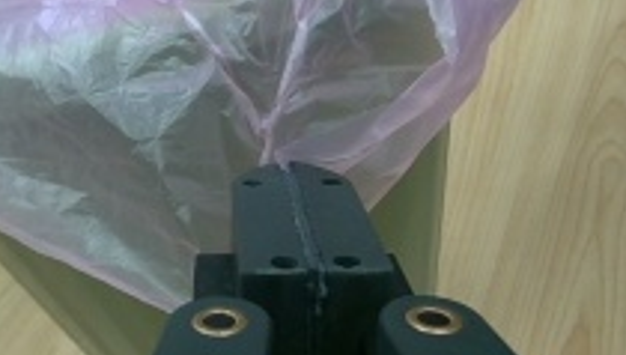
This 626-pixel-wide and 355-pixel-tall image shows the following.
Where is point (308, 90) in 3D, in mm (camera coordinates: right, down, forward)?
(-1, -18, 140)

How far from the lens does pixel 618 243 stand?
0.310 meters

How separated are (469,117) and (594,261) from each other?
4.81 inches

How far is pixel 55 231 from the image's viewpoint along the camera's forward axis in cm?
14.8

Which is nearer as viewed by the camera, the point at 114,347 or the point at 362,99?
the point at 362,99

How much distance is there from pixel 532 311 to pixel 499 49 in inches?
8.22

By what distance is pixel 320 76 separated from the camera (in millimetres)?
139

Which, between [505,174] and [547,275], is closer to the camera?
[547,275]

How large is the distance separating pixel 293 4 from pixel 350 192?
0.042m

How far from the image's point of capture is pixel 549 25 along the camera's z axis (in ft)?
1.478

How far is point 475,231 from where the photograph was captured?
1.085ft

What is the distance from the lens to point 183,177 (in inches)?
5.63

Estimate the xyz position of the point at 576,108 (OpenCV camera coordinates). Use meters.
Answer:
(0.146, -0.038, 0.384)

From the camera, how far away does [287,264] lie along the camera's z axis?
0.088 meters

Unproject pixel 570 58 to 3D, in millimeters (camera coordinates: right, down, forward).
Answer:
(155, -72, 421)

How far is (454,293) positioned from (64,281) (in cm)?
17.5

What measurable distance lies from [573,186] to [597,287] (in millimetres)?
64

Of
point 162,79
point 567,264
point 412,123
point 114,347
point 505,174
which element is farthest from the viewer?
point 505,174

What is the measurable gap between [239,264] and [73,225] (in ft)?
0.256

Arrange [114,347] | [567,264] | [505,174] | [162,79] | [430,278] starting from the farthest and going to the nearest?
[505,174] > [567,264] > [430,278] > [114,347] > [162,79]

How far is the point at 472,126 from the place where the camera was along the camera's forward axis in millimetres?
390

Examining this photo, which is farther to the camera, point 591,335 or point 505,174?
point 505,174

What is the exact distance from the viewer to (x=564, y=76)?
409 millimetres
